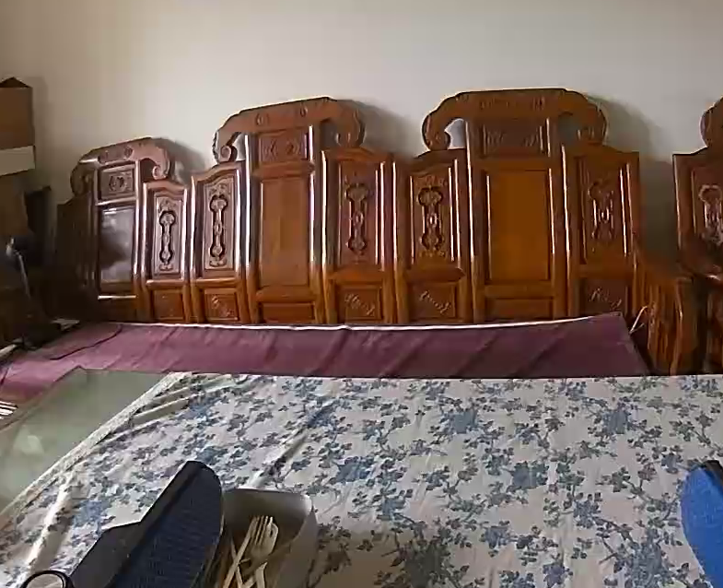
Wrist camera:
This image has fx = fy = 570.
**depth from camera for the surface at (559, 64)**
145.5 centimetres

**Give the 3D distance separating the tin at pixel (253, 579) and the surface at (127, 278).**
165.1 centimetres

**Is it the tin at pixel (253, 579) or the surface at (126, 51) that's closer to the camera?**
the tin at pixel (253, 579)

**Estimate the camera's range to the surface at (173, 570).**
9.5 centimetres

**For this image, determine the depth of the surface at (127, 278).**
196.4 centimetres

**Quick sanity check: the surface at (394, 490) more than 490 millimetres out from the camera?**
yes

